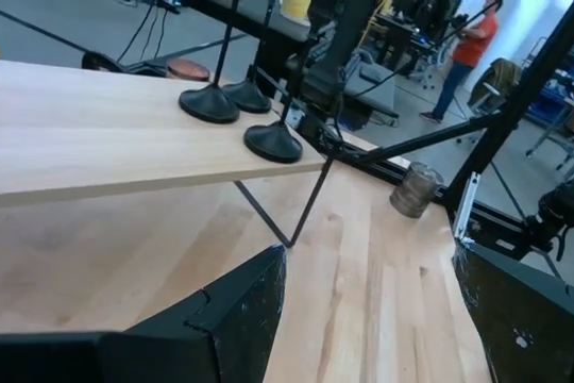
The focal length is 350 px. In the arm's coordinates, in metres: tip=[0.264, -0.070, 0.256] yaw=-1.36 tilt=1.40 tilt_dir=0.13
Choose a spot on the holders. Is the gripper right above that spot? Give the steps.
Holders: at (249, 98)
Going straight down, the gripper lands: below the picture
Offset right in the picture: about -0.093 m
Offset up in the picture: about 0.360 m
Picture right, in the arm's axes = (cos(yaw), sin(yaw)) = (cos(-1.36), sin(-1.36)) = (0.209, -0.978)
Picture up, in the arm's axes = (-sin(yaw), cos(yaw)) = (0.978, 0.209)
Move = offset right * picture right + offset up * picture up = -0.093 * (0.209, -0.978) + 0.360 * (0.978, 0.209) = (0.333, 0.166) m
Target = tip + move = (0.264, -0.070) + (0.333, 0.166) = (0.597, 0.096) m
Distance to move = sqrt(0.333^2 + 0.166^2) = 0.372 m
Lined up (within 0.02 m)? 0.372 >= 0.02, so no
